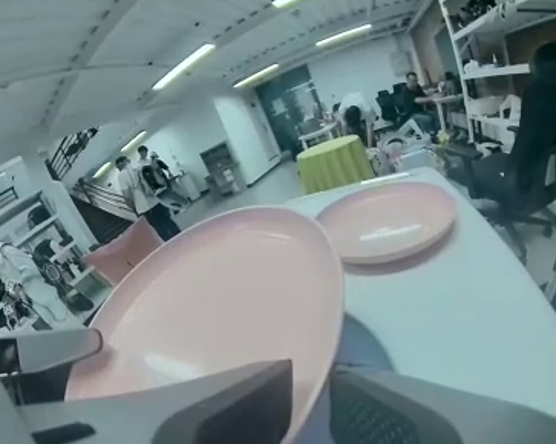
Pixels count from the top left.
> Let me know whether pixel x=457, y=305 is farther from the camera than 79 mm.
yes
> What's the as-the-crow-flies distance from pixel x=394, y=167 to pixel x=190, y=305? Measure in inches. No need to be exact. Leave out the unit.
107
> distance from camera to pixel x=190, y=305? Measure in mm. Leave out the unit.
163
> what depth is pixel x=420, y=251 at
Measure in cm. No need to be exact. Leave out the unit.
28
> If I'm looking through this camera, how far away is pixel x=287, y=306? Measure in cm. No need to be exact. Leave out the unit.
14
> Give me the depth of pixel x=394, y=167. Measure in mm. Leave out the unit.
2398
